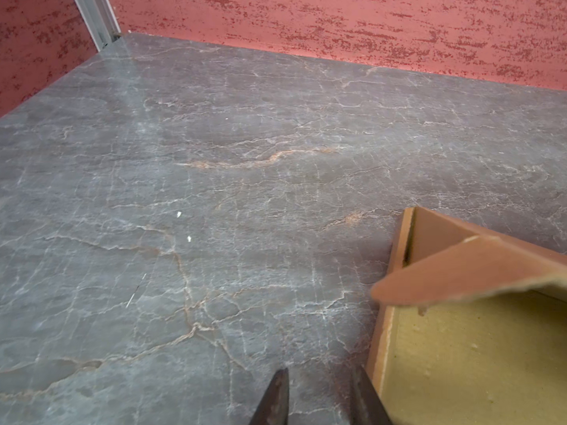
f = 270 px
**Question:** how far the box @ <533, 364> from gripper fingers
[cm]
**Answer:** Looks like 17.1 cm.

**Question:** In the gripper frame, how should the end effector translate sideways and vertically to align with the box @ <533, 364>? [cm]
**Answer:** Move 14.6 cm to the right and 6.8 cm down.

